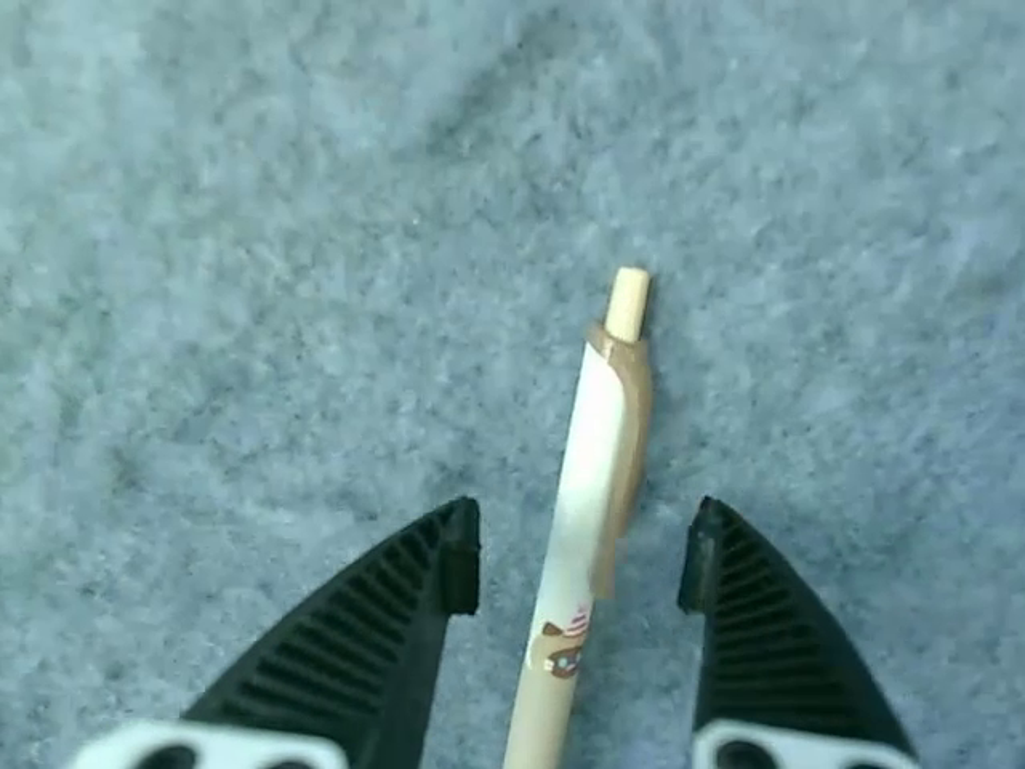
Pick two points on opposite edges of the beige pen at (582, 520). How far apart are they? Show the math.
Physical size ≈ 1.4 cm
Edge pixels: (553, 514), (625, 529)
Size in the image = √((625 − 553)² + (529 − 514)²) = 74 px
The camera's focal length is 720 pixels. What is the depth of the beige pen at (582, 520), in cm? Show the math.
Distance from the camera = focal length × physical size / size in the image = 720 × 1.4 / 74 = 13.6 cm
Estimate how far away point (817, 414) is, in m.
0.128
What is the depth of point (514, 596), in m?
0.147
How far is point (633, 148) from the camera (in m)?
0.113
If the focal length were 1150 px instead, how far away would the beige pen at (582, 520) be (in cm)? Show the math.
Distance from the camera = focal length × physical size / size in the image = 1150 × 1.4 / 74 = 21.8 cm
